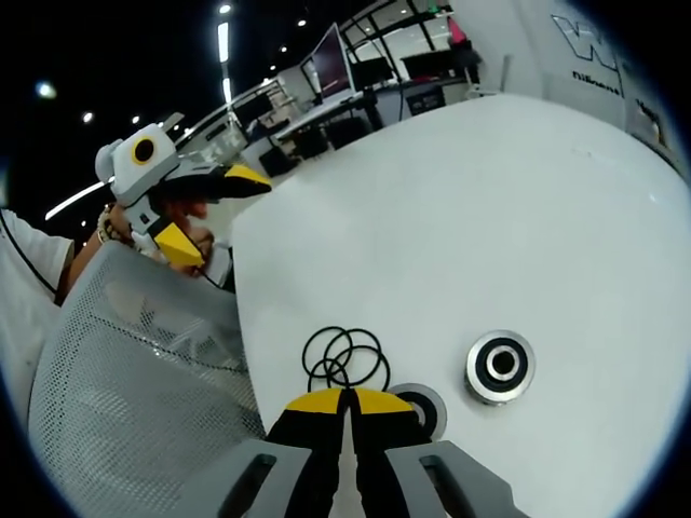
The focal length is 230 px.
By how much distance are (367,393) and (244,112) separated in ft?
12.529

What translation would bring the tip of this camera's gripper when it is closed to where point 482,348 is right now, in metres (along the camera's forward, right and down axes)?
(-0.022, 0.068, -0.022)

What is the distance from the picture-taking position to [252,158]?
119.97 inches

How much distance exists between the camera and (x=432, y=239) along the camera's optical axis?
0.644 feet

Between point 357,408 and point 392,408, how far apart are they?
0.046ft

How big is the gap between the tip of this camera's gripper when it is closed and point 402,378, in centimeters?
3.0

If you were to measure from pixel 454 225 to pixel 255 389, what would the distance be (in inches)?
9.06

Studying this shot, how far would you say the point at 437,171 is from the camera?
0.890ft

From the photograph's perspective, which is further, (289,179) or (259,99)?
(259,99)

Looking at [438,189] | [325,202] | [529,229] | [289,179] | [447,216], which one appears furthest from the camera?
[289,179]

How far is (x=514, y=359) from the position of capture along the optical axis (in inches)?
3.52

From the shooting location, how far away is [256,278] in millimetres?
263

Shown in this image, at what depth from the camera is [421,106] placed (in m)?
1.550

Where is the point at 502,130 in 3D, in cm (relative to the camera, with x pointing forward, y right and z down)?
(30.8, 30.7, -28.9)

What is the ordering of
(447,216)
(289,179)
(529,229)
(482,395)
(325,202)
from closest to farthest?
(482,395), (529,229), (447,216), (325,202), (289,179)

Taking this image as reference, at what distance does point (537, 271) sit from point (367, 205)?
20.4 cm

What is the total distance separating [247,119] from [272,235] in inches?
139.77

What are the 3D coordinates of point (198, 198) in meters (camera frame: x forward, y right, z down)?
(0.192, -0.157, -0.081)

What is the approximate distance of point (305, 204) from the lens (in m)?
0.346

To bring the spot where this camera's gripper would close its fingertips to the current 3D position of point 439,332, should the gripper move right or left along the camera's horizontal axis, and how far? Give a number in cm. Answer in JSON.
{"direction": "right", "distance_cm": 5.7}

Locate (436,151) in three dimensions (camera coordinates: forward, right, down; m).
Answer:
(0.314, 0.144, -0.202)

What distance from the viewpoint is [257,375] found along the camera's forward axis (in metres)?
0.171

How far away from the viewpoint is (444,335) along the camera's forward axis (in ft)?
0.450

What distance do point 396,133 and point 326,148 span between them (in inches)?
119.00

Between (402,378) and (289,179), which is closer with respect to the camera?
(402,378)

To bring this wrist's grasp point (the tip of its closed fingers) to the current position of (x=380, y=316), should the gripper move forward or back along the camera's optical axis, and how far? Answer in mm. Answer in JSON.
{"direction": "forward", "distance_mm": 41}

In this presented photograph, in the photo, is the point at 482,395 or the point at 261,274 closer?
the point at 482,395
